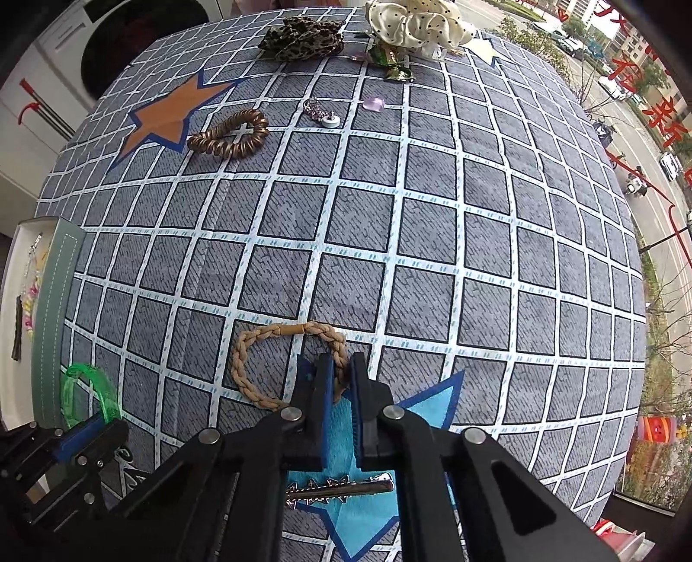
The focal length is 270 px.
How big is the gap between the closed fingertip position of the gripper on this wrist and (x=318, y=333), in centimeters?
2.1

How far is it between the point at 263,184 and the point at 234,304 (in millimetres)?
76

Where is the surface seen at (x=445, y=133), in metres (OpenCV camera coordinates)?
(0.080, -0.121, 0.161)

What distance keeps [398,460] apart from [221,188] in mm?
175

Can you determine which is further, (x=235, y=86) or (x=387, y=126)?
(x=235, y=86)

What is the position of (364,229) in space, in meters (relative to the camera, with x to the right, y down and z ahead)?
(0.014, -0.037, 0.145)

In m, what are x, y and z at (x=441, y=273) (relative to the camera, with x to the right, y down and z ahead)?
(0.057, -0.012, 0.139)

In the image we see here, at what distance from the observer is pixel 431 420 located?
0.123 meters

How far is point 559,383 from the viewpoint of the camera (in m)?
0.122

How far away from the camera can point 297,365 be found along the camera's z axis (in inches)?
5.15

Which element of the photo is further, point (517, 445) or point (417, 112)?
point (417, 112)

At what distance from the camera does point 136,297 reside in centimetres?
14.2

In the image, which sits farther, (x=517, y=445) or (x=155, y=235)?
(x=155, y=235)

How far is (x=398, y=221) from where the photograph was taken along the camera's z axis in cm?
14.5

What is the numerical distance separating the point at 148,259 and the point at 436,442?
191 mm

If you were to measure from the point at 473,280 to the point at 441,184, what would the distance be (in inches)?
2.56

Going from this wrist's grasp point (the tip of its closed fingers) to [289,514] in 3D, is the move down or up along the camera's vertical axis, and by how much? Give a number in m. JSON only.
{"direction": "down", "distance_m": 0.090}

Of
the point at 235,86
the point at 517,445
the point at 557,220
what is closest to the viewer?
the point at 517,445

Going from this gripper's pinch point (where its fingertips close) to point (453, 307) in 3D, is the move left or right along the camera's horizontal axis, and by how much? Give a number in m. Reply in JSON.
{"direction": "right", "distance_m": 0.061}

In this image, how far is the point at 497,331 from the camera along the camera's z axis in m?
0.130

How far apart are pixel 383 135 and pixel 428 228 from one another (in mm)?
75

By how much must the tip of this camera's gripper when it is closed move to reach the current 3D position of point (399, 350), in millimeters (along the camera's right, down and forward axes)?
(30, -8, 2)

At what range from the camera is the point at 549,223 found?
0.143 metres

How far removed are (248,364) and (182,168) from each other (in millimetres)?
154

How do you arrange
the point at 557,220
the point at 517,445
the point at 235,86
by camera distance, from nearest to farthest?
the point at 517,445 → the point at 557,220 → the point at 235,86

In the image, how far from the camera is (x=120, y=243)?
0.150m

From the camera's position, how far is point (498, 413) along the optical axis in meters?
0.121
